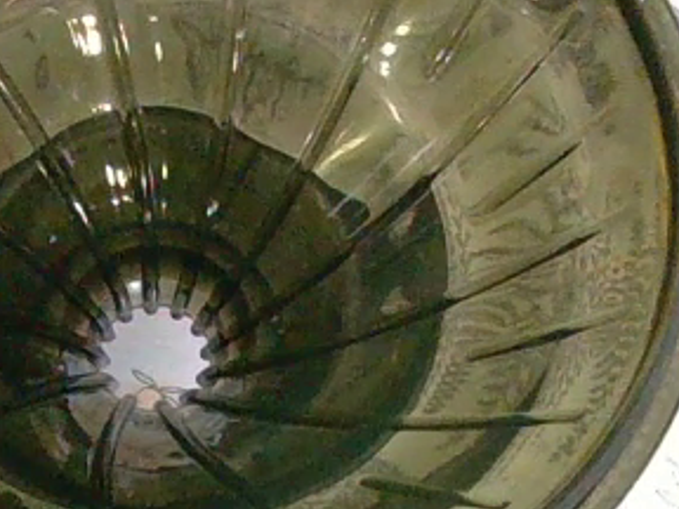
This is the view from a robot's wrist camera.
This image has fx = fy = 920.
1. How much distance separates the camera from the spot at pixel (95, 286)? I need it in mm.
156 mm
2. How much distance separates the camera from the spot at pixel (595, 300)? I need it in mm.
106 mm
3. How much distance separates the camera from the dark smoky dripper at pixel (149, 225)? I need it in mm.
155 mm
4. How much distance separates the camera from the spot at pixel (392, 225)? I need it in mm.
138 mm
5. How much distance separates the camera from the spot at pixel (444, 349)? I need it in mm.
125 mm
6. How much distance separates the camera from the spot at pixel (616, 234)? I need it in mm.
106 mm
